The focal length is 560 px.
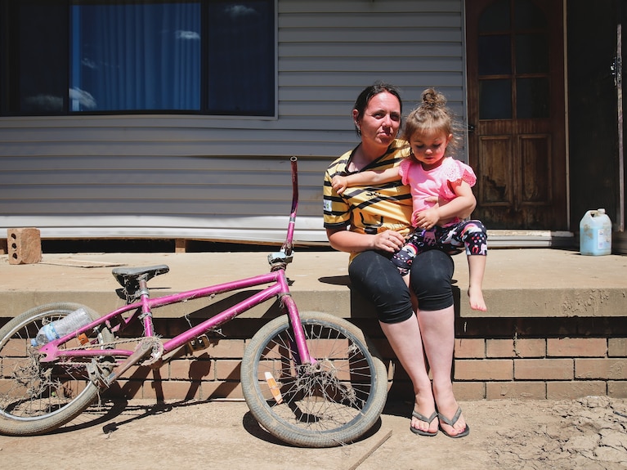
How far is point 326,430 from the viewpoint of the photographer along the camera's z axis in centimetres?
250

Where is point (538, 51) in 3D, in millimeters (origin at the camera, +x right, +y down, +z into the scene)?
(2268, -1856, 5682)

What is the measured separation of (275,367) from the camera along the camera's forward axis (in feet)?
9.81

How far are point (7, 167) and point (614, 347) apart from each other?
5432mm

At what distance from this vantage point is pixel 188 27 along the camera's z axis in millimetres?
5668

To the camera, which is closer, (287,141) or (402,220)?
(402,220)

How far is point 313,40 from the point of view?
5.41 m

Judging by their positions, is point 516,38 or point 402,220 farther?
point 516,38

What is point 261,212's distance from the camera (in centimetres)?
544

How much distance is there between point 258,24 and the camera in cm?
552

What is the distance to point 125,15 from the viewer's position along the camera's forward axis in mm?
5724

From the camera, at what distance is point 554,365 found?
9.63 ft

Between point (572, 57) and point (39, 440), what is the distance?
211 inches

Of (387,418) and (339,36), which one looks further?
(339,36)

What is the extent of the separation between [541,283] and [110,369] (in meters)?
2.23

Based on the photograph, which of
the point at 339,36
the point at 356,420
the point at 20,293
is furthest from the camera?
the point at 339,36

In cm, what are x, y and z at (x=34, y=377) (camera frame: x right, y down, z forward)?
(-133, 68, 266)

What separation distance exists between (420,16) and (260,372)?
389 centimetres

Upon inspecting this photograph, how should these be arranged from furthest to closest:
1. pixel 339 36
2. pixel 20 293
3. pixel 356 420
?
pixel 339 36
pixel 20 293
pixel 356 420

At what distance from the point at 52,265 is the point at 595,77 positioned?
4.78 metres

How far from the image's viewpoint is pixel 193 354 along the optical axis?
9.65 feet

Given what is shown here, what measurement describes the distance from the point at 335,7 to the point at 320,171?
5.16 ft

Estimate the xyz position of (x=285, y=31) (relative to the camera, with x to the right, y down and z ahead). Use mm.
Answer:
(-268, -1965, 5412)
